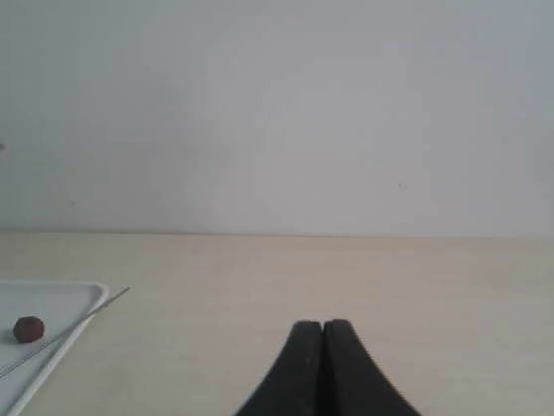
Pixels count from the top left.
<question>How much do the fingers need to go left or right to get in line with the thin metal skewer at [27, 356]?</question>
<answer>Close to 0.254 m left.</answer>
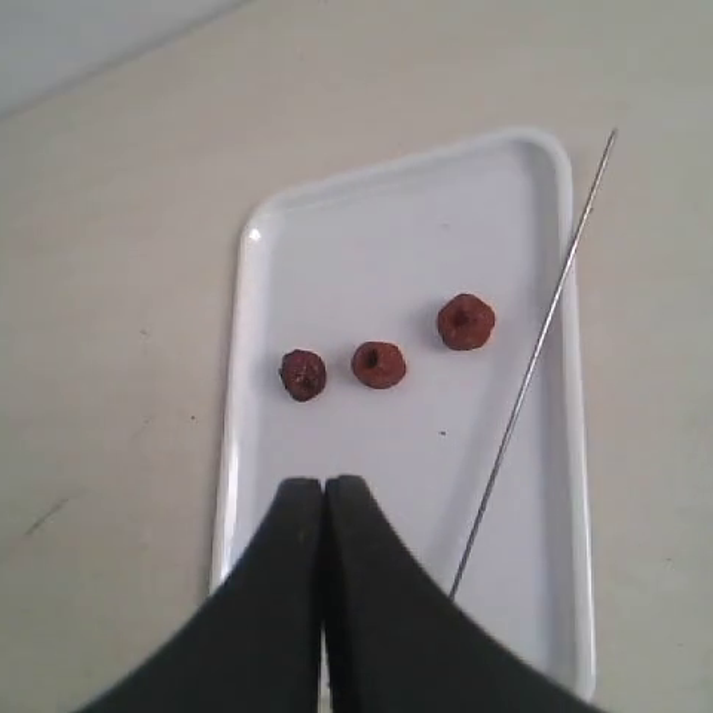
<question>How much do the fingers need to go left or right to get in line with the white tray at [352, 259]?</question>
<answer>Close to 0.022 m right.</answer>
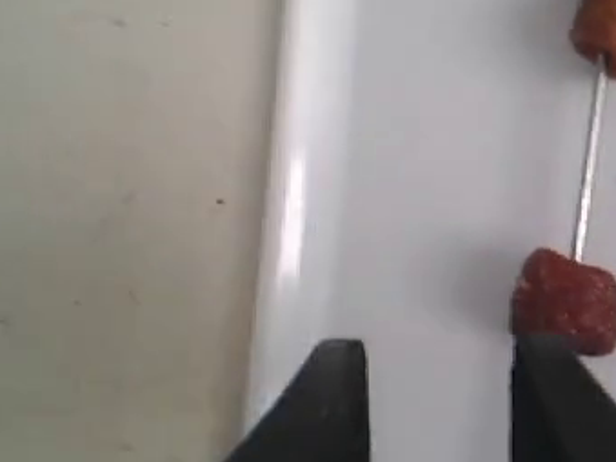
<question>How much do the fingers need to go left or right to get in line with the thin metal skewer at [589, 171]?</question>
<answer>Close to 0.035 m right.</answer>
